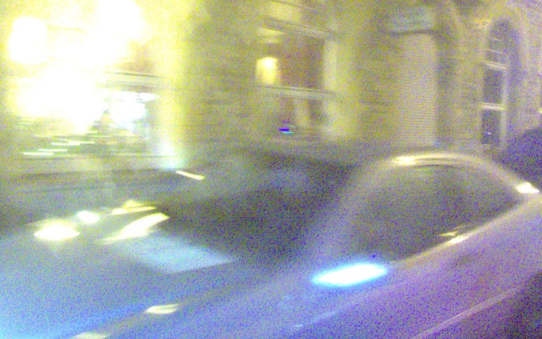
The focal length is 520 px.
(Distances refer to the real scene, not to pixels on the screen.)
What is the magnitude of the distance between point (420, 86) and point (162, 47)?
19.0 ft

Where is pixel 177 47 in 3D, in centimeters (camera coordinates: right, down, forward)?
(-113, -141, 616)

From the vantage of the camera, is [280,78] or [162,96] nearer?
[162,96]

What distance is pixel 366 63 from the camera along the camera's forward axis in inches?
335

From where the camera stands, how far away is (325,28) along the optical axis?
8.22m

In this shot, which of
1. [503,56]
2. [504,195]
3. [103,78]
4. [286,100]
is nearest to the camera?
[504,195]

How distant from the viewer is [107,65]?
19.0 ft

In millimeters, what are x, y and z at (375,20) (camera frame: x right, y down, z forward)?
(1706, -2350, 8595)

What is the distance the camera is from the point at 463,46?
1074 cm

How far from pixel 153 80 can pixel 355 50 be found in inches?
139

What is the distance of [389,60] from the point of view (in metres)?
8.95

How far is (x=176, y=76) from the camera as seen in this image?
619 cm

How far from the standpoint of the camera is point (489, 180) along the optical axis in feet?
11.5

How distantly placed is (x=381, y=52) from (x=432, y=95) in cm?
240

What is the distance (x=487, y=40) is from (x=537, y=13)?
2.91 metres

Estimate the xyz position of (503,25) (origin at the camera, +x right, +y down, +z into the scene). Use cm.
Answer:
(549, -331, 1270)

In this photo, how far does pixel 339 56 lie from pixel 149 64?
3.41 metres

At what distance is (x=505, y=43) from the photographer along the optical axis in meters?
13.0

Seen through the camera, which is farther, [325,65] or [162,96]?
[325,65]

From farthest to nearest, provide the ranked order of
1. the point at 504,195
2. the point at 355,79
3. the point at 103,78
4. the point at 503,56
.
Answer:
the point at 503,56
the point at 355,79
the point at 103,78
the point at 504,195

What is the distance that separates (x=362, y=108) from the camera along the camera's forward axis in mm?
8536

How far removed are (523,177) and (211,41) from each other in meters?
3.91

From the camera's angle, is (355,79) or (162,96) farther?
(355,79)
